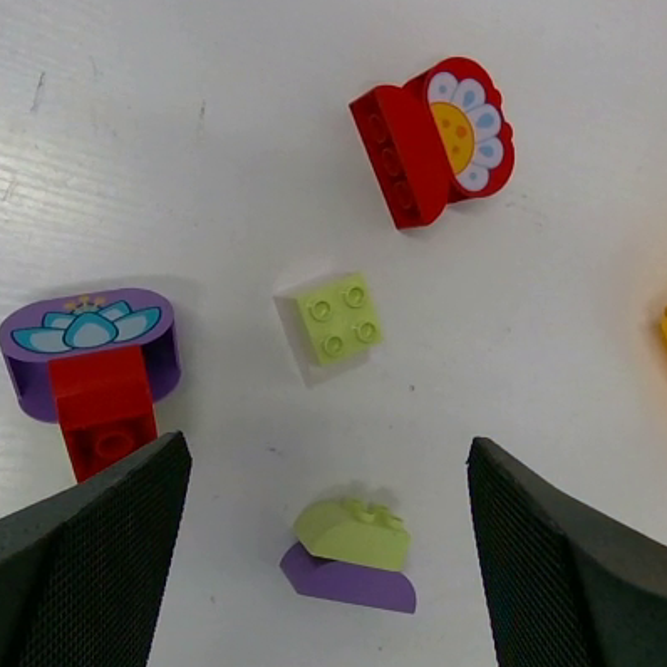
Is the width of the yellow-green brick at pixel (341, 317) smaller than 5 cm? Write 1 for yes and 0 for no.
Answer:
1
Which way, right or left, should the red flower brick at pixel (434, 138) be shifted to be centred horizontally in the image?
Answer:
left
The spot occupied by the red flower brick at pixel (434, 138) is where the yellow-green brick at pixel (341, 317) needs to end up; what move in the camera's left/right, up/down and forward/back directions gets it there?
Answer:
right: 4.2 cm, then up: 8.1 cm, then forward: 1.3 cm
